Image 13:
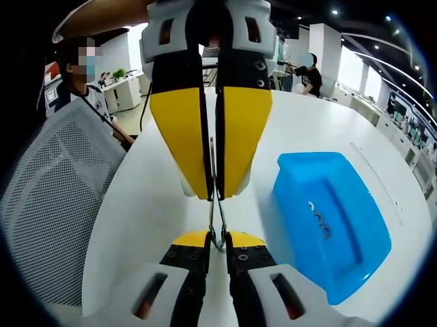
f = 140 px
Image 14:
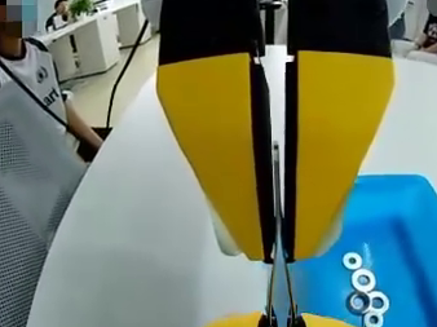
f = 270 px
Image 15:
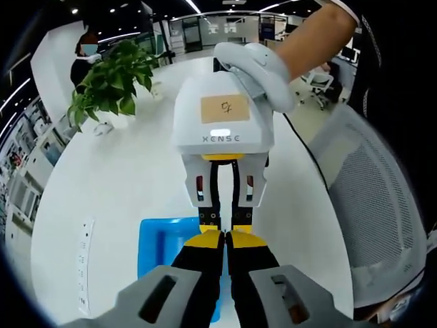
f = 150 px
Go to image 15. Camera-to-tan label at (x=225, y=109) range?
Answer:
I'd estimate 7.7 centimetres.
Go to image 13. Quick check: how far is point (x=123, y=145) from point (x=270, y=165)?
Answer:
Close to 77.8 centimetres.
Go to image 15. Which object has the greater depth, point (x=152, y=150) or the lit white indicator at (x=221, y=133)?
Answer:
Looks like point (x=152, y=150).
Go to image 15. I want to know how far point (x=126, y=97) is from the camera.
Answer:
It's 40.1 centimetres away.
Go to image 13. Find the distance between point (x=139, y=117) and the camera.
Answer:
Around 220.2 centimetres.
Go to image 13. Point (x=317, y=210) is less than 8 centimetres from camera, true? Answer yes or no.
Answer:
No
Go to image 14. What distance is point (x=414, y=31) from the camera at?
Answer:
Estimated at 156.9 centimetres.
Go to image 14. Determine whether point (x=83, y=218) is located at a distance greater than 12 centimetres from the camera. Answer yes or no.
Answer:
Yes
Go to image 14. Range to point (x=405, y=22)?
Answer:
The camera is 162.2 centimetres from point (x=405, y=22).
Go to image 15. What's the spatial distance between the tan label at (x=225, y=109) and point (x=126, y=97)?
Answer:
Approximately 49.4 centimetres.
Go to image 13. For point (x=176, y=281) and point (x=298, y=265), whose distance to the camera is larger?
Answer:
Probably point (x=298, y=265).
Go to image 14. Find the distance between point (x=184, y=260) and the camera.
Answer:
The depth is 21.7 centimetres.
